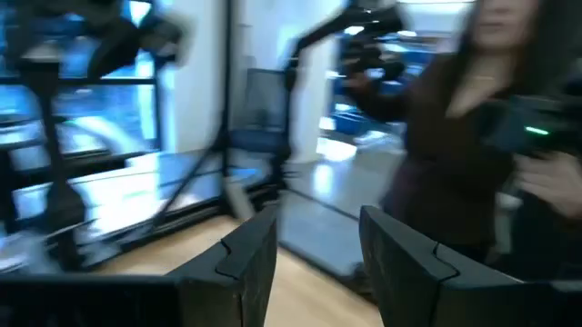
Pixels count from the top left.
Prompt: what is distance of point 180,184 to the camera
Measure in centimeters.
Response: 71 cm

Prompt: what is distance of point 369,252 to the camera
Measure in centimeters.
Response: 9 cm

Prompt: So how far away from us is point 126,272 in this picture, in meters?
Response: 0.59 m

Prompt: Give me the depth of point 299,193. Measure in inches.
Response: 113 in

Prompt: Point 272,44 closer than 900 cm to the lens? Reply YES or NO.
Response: YES

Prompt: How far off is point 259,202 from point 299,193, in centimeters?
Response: 196 cm

